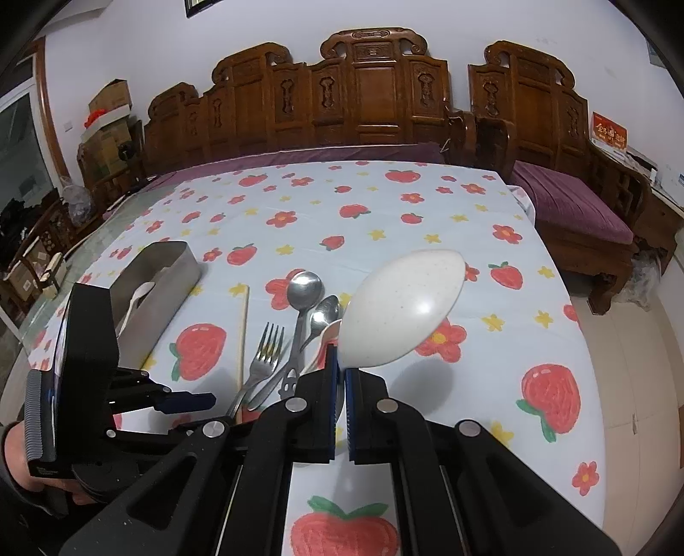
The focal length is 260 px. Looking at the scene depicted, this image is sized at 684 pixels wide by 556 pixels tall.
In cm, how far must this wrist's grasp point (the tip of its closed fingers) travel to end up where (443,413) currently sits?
12.8

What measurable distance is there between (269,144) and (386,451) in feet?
4.941

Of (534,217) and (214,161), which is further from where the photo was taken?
(214,161)

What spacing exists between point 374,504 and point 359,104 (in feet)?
4.542

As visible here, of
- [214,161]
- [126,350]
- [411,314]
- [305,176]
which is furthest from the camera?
[214,161]

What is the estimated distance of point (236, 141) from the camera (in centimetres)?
128.5

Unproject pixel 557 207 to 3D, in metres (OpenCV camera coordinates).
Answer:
(0.676, -0.252, 0.582)

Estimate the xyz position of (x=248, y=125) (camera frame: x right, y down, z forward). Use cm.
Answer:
(-52.3, -92.1, 122.1)

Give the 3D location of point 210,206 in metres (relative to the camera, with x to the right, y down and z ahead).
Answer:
(-0.308, -0.195, 0.551)

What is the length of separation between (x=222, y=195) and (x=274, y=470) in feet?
2.176

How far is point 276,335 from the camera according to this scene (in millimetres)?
271

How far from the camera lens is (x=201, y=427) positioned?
6.3 cm

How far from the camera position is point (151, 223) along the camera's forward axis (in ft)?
1.842

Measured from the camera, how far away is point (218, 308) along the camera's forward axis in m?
0.309

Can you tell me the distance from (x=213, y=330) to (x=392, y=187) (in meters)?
0.420

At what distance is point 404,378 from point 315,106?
1.340 m

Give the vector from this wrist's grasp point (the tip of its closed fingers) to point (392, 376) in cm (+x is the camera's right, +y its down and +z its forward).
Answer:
(4.6, 4.3, 9.6)

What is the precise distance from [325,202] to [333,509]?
1.517 ft

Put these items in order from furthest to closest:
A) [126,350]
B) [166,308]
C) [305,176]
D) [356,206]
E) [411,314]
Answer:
[305,176] > [356,206] > [166,308] > [126,350] > [411,314]

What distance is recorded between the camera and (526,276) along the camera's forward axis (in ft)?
0.948

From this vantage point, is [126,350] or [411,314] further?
[126,350]

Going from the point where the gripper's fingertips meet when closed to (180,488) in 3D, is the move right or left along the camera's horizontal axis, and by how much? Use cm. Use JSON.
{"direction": "left", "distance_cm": 4.4}

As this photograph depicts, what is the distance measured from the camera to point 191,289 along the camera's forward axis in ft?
1.114

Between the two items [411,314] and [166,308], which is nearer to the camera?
[411,314]

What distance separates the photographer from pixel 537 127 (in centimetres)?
82.6

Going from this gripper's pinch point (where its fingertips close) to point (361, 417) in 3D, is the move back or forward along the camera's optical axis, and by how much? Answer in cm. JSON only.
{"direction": "back", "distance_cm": 5.3}

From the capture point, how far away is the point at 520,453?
0.150 m
